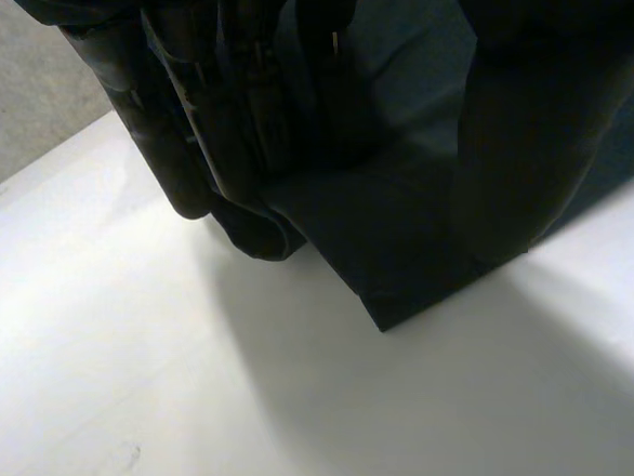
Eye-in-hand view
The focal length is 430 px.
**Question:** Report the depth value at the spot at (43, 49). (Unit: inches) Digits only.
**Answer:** 21.0

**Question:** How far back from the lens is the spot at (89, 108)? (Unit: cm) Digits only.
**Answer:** 58.2

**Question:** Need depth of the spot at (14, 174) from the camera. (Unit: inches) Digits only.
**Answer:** 22.8

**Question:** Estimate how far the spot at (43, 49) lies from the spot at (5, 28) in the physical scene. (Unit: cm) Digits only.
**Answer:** 4.0

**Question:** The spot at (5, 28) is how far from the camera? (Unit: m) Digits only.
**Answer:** 0.510

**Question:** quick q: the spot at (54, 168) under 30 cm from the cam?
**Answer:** nope

